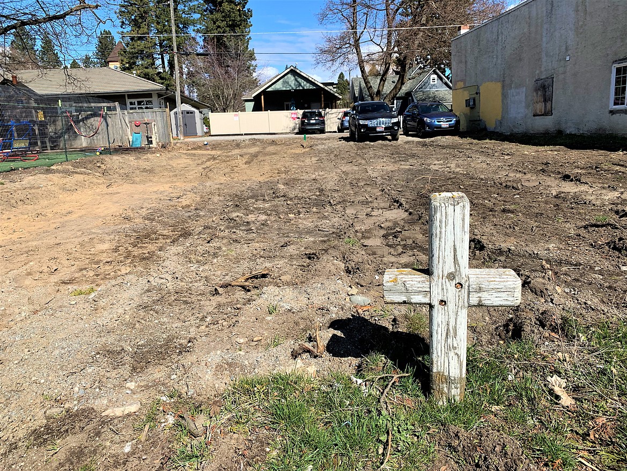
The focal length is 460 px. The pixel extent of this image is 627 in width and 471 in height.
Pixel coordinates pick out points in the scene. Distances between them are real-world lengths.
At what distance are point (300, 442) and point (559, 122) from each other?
19.2 metres

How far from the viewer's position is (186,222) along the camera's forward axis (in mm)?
8150

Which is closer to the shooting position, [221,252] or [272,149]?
[221,252]

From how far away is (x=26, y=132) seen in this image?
1879cm

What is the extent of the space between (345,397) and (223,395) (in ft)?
2.69

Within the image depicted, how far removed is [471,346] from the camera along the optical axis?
11.1 feet

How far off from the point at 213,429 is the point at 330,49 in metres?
38.6

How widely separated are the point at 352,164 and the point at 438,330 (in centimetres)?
1273

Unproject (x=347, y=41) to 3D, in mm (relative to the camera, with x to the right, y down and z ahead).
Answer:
(2751, -15753, 37028)

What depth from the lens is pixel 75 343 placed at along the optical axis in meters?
3.86

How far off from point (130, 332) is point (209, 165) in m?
14.4

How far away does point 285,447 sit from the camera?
2615mm

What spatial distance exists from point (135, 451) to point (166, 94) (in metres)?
41.1

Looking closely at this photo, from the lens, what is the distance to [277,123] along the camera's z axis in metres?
40.4

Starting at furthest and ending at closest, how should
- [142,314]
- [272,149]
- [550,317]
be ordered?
[272,149] > [142,314] > [550,317]

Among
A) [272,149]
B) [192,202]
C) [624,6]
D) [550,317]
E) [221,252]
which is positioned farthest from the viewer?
[272,149]

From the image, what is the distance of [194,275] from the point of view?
5.36 m

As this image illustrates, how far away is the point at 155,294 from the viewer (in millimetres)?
4849

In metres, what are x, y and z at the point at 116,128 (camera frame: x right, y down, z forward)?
(-10.65, -5.80, 24.63)

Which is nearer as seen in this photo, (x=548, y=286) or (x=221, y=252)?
(x=548, y=286)

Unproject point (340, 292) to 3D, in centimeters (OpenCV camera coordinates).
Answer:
(27, 57, 459)

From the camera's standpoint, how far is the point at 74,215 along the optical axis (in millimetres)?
9245

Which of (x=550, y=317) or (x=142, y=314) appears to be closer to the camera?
(x=550, y=317)
